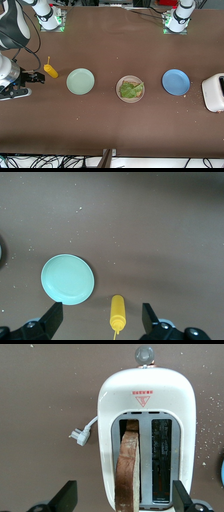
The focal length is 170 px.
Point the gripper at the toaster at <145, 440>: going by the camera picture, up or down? up
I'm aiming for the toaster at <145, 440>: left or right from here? right
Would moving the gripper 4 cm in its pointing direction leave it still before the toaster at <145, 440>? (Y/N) Y
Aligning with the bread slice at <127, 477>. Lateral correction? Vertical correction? right: 0.3 cm, up: 0.9 cm
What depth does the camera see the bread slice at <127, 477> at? around 15.9 cm
